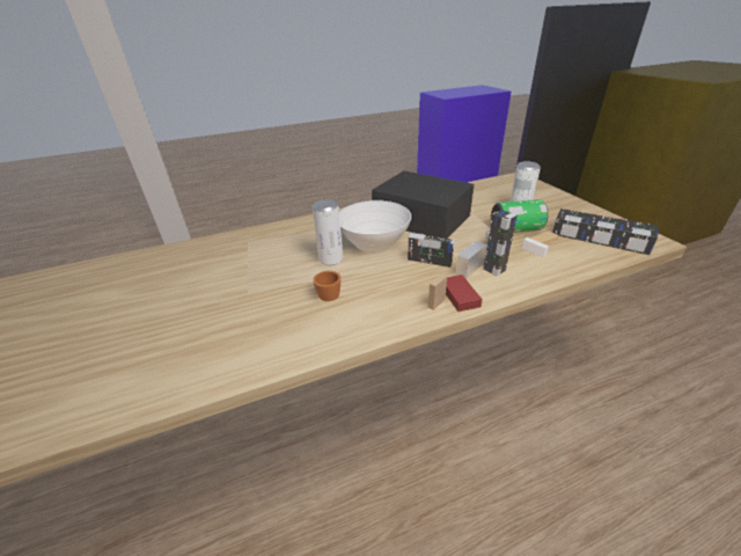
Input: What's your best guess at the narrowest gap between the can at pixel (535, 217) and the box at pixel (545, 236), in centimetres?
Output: 1.1 cm
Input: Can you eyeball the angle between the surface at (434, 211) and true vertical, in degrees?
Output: 1°
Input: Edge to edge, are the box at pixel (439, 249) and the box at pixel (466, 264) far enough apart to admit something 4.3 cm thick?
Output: No
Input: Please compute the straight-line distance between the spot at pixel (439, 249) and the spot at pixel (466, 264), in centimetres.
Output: 6.7 cm
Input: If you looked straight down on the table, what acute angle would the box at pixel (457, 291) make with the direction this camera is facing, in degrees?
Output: 13°
